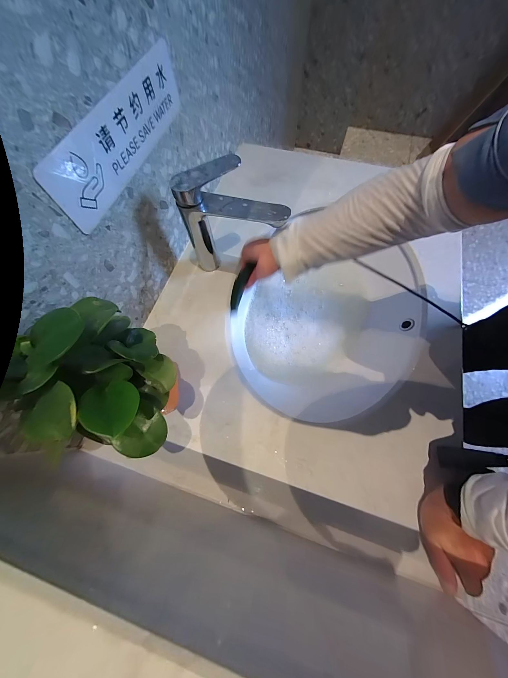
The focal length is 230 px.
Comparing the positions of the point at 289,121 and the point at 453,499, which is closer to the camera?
the point at 453,499

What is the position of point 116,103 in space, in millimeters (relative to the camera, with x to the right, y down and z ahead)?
(-168, -289, 284)

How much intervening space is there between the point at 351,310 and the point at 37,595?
0.601 meters

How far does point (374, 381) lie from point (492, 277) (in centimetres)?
109.4

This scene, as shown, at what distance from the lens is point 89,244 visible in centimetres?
30.4

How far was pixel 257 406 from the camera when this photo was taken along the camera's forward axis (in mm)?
403

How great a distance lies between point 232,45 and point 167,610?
2.862 feet

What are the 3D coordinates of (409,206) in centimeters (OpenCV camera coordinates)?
(18.0, -15.4, 27.0)

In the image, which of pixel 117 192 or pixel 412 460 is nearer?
pixel 117 192

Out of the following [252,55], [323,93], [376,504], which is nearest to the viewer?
[376,504]

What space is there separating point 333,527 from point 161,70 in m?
0.705

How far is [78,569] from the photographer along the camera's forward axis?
0.152m

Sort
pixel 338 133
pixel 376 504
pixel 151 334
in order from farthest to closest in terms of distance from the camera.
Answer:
pixel 338 133, pixel 376 504, pixel 151 334

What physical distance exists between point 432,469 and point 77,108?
2.109 feet

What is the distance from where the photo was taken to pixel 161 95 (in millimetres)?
348

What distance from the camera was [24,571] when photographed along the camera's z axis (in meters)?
0.137

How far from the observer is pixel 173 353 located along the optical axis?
440 mm

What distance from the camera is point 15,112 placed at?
0.666 ft

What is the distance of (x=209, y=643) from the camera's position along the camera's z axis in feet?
0.440

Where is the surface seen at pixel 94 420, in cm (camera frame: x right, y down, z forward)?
(-12.5, 6.4, 18.1)

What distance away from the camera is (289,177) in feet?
1.974

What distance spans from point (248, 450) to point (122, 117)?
0.496 m

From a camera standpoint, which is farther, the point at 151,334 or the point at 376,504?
the point at 376,504
